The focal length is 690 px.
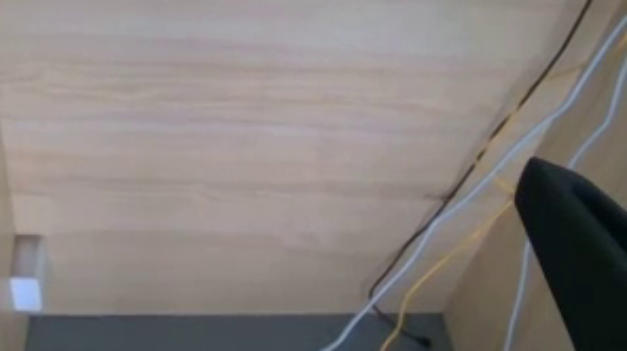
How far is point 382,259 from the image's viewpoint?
3.809ft

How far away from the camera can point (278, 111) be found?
35.56 inches

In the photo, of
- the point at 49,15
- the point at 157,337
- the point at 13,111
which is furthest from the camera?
the point at 157,337

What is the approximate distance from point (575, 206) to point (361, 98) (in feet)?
2.64

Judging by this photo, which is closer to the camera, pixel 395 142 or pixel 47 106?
pixel 47 106

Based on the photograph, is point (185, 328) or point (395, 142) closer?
point (395, 142)

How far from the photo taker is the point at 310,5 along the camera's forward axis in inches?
31.84

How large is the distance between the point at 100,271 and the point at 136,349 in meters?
0.14

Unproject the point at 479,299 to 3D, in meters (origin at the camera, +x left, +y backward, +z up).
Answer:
(-0.258, -1.156, -0.200)

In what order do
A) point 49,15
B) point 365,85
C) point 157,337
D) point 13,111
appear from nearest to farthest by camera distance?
point 49,15, point 13,111, point 365,85, point 157,337

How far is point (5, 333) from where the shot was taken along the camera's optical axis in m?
0.87

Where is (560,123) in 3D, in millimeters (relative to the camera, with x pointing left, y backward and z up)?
(-321, -993, 66)

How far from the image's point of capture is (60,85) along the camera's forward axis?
0.80 m

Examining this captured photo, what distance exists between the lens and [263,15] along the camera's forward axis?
80.3cm

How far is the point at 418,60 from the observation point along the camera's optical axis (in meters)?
0.90

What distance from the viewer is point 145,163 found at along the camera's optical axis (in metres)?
0.92

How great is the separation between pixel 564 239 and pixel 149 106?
777 millimetres

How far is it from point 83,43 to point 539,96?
0.58 m

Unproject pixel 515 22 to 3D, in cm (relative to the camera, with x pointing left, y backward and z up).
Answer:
(-23.5, -88.9, 18.1)

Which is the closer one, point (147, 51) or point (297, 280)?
point (147, 51)

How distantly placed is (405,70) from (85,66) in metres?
0.39

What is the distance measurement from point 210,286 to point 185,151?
30.2 centimetres

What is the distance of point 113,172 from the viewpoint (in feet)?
3.00
